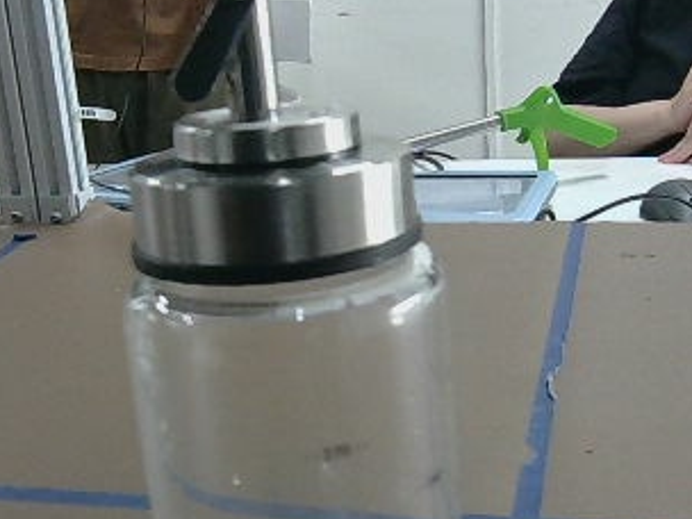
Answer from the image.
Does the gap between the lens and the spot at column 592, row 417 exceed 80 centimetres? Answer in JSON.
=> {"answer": false}
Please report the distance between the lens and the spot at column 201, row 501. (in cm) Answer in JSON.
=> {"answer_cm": 19.3}
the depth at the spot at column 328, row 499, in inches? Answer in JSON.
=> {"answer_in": 7.5}
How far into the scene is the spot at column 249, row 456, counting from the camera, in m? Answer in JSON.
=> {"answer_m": 0.189}
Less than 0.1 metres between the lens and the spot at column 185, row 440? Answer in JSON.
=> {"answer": false}
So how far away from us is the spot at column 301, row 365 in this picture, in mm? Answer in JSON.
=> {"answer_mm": 184}
